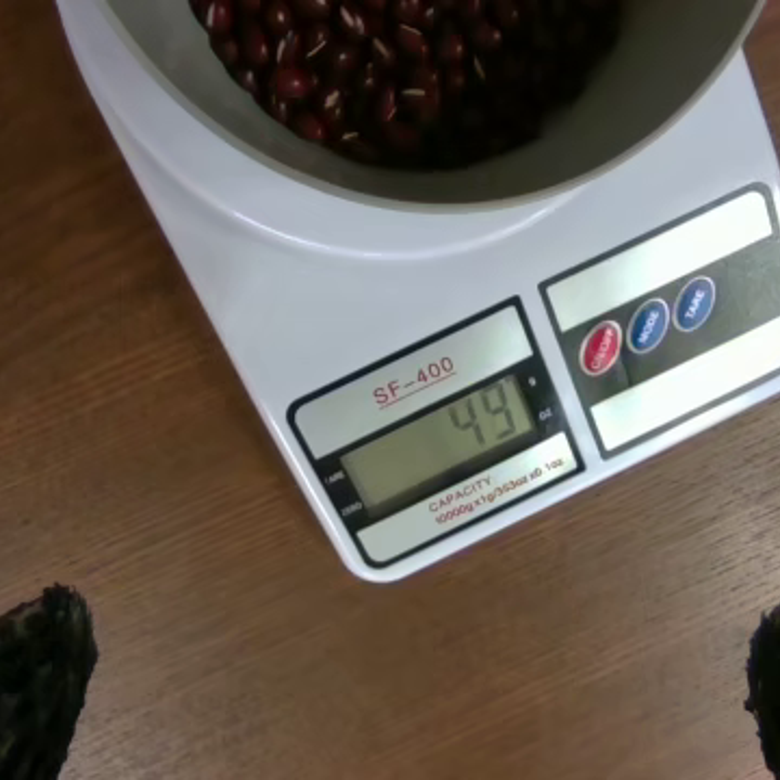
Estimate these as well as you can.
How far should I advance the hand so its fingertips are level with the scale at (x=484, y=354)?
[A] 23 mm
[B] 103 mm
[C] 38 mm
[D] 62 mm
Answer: B
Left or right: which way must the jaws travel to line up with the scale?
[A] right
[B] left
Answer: A
